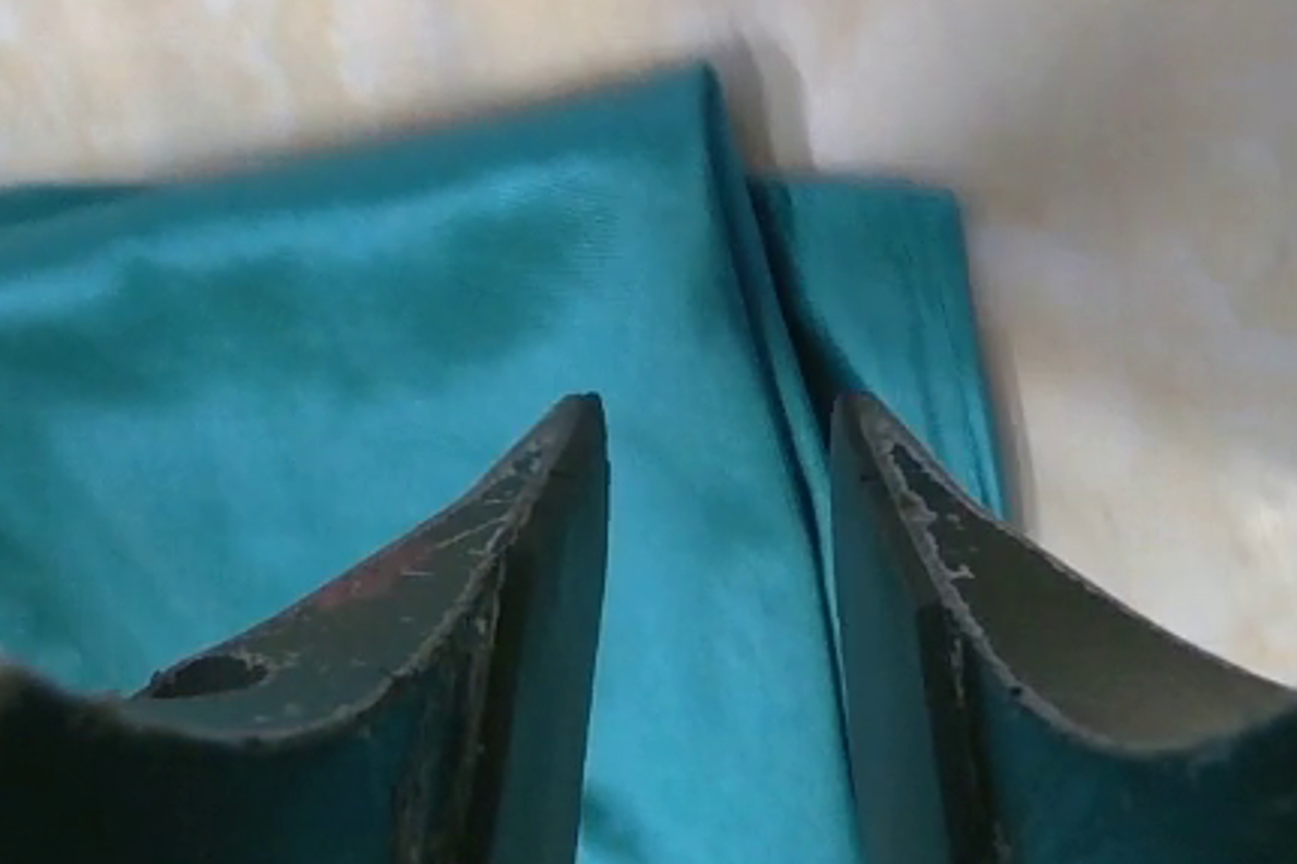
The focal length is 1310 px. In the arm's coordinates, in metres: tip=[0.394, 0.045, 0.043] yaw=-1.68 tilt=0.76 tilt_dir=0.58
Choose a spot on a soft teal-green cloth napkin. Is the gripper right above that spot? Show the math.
Soft teal-green cloth napkin: pixel (182, 383)
Spot straight below the gripper: (820, 348)
Error right in the picture ≈ -0.129 m
Error up in the picture ≈ -0.034 m
Picture right, in the arm's axes = (cos(yaw), sin(yaw)) = (cos(-1.68), sin(-1.68)) = (-0.109, -0.994)
Picture up, in the arm's axes = (-sin(yaw), cos(yaw)) = (0.994, -0.109)
Move = error right × picture right + error up × picture up = -0.129 × (-0.109, -0.994) + (-0.034) × (0.994, -0.109) = (-0.020, 0.132) m
Target = tip + move = (0.394, 0.045) + (-0.020, 0.132) = (0.374, 0.177) m
Length of the move = √((-0.020)² + 0.132²) = 0.134 m
Lined up (within 0.02 m)? 0.134 ≥ 0.02, so no
